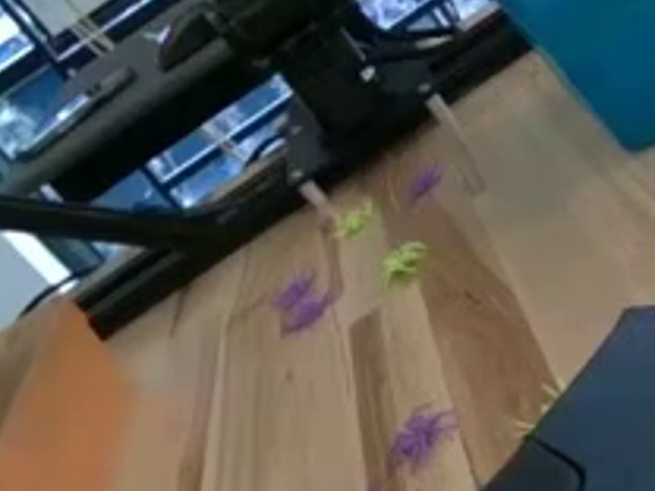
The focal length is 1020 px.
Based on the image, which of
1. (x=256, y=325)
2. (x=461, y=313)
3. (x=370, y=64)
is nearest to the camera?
(x=461, y=313)

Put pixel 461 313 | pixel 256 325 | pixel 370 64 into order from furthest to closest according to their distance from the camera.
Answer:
pixel 370 64
pixel 256 325
pixel 461 313

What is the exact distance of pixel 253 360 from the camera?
600mm

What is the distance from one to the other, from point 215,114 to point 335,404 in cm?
73.0

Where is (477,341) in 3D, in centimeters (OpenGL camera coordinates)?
(6.8, -4.3, -46.0)

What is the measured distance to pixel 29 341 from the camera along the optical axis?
66.2 centimetres

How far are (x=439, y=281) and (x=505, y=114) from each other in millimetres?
172

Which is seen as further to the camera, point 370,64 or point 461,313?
point 370,64

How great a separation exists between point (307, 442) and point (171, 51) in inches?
30.48

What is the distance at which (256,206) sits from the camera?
77.4 cm

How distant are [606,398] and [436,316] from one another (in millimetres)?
426

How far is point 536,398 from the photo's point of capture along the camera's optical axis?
1.299ft

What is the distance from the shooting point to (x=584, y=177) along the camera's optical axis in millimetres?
514

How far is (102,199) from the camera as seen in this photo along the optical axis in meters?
1.264

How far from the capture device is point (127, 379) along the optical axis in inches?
27.09

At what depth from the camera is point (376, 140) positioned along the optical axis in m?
0.748

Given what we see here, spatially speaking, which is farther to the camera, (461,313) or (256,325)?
(256,325)

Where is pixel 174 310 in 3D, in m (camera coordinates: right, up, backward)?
(-0.099, -0.043, -0.757)

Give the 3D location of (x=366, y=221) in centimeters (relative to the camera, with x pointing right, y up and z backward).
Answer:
(2.7, 1.5, -66.2)

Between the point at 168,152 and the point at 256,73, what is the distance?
47.6cm

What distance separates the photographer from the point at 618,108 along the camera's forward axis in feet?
1.578

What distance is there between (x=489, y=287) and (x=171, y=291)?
36.0 centimetres
